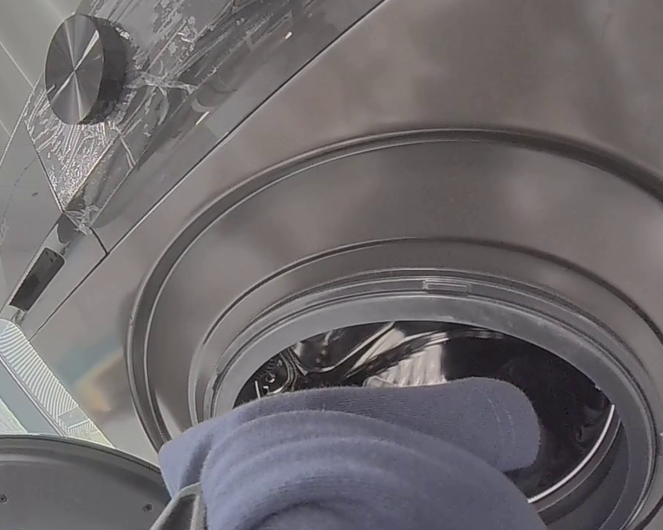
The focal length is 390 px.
Prompt: Which of these two is further from the camera: the surface at <84, 317>, the surface at <24, 392>?
Response: The surface at <24, 392>

Prompt: How far back is the surface at <558, 455> relative to the surface at <431, 307>, as seen by the camera?
Response: 16.1 centimetres

Prompt: Tell me the distance from the viewpoint to the surface at <319, 98>.
Response: 15.8 centimetres

Prompt: Could you check if the surface at <105, 374> is closer to the camera than 63 centimetres?
Response: Yes

Prompt: What's the depth to the surface at <84, 33>?
Response: 15.1 centimetres

Prompt: what is distance between the surface at <105, 374> and the surface at <431, 307>
Response: 27.3 centimetres

